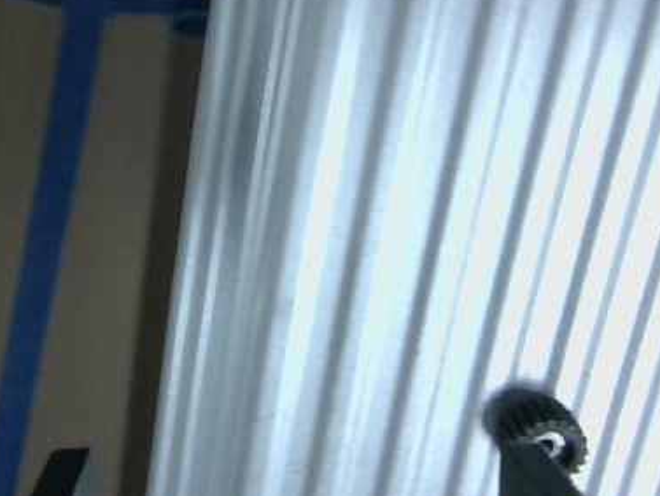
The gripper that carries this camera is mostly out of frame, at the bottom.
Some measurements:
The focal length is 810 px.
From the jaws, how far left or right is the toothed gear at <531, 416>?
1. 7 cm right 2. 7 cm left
1
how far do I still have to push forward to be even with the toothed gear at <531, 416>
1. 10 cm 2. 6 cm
2
